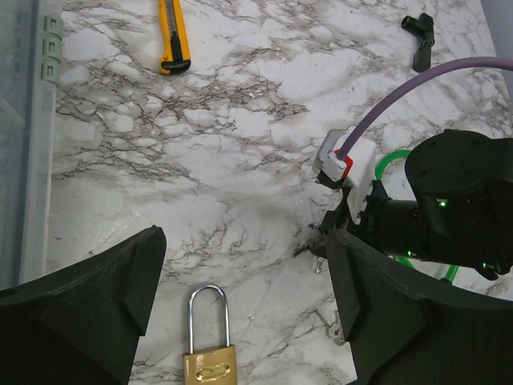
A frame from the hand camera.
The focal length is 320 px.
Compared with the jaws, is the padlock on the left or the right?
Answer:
left
